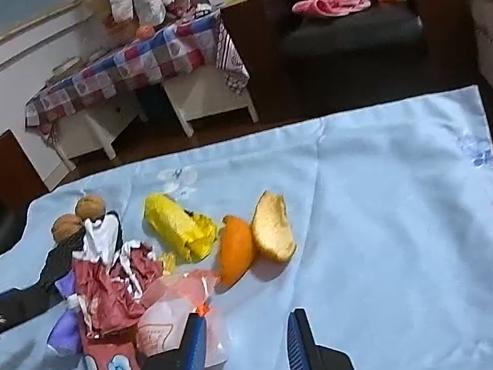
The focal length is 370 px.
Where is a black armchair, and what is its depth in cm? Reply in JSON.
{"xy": [366, 57], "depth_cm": 122.4}
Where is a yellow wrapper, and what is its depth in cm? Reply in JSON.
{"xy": [188, 233], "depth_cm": 28.7}
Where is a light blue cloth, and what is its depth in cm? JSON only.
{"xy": [403, 271], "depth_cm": 21.4}
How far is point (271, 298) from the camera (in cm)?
23.9
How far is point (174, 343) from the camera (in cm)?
18.2
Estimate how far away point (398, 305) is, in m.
0.199
